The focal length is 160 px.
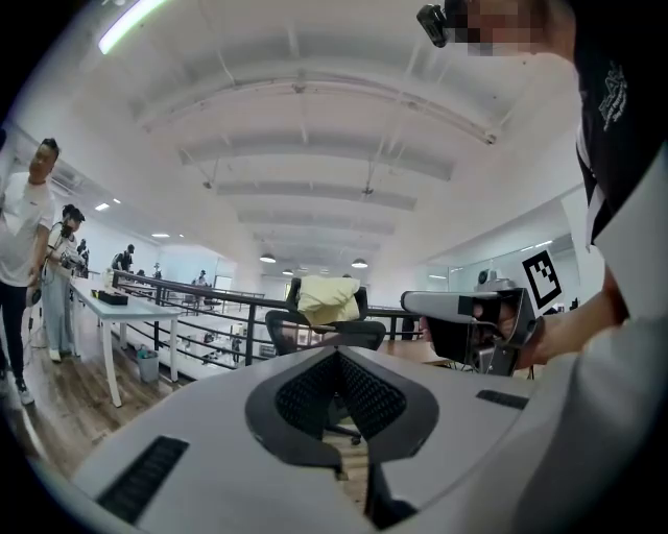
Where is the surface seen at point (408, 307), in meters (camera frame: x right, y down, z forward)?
(0.087, 0.045, 0.170)

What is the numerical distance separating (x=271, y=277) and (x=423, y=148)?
721.6 centimetres

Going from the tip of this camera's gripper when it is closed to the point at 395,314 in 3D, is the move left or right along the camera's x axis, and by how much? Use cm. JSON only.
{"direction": "right", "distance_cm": 60.7}

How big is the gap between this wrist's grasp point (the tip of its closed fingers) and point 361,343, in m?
0.580

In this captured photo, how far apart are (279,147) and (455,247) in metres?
3.991

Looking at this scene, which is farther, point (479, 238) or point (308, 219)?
point (308, 219)

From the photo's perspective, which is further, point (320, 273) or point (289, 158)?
point (320, 273)

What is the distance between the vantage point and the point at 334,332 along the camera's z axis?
0.579 meters

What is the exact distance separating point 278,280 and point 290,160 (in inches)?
216.28

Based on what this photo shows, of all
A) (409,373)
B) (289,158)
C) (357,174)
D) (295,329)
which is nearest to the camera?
(409,373)

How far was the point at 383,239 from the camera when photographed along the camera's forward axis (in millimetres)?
5581

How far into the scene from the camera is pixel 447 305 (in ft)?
0.455

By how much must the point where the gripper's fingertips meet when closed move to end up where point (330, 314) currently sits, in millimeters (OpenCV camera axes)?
(-18, 92, 377)

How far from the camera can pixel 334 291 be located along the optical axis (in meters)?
0.465

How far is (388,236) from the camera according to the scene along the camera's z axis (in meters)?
5.293

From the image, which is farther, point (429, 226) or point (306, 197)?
point (306, 197)

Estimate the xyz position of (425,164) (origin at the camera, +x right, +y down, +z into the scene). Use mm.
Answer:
(1818, -2075, 2531)

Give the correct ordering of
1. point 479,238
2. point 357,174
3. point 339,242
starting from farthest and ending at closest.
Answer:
1. point 339,242
2. point 357,174
3. point 479,238

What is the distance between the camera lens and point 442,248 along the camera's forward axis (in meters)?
3.015

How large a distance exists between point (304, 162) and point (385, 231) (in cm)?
330.8

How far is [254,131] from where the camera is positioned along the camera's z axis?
2097 mm

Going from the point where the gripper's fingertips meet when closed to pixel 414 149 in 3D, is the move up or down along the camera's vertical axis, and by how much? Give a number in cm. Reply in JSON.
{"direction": "up", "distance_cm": 220.7}

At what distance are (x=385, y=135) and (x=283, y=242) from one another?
5.162 metres

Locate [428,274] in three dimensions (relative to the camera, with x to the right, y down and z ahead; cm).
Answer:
(301.1, 19.4, 456.5)

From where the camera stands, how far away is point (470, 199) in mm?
2144

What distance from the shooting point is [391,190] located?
11.381ft

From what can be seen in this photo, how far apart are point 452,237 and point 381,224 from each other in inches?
100.19
